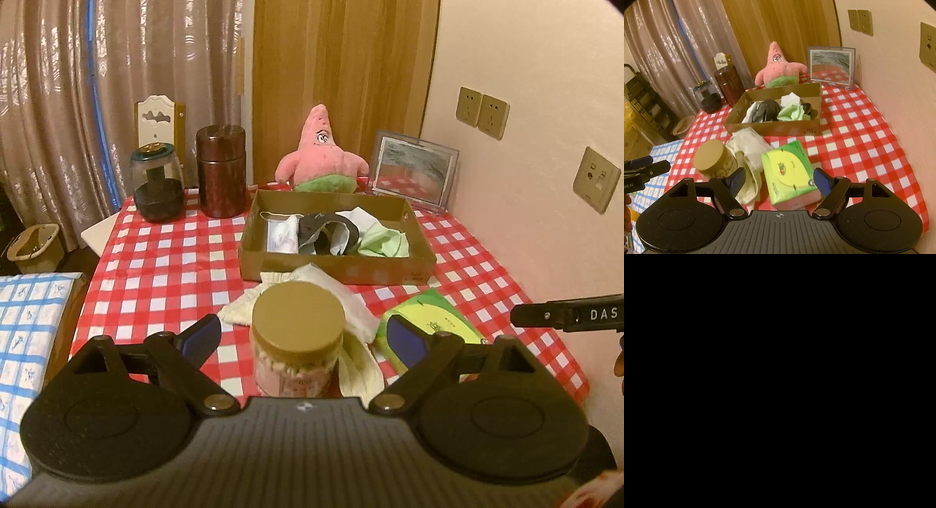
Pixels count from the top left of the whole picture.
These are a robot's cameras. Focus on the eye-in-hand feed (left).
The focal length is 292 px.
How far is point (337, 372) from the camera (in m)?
0.36
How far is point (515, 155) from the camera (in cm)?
47.5
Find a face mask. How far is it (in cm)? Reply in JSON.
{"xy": [281, 234], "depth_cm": 53.0}
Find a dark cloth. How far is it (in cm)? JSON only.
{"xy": [323, 232], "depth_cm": 52.2}
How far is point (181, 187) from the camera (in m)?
0.61
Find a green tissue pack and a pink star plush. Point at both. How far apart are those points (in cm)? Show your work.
Green tissue pack: at (436, 312), depth ≈ 34.4 cm
Pink star plush: at (321, 156), depth ≈ 63.0 cm
Difference across the image ≈ 31.8 cm
Depth difference = 63.0 − 34.4 = 28.6 cm
Distance = √(difference across the image² + depth difference²) = √(31.8² + 28.6²) = 42.8 cm
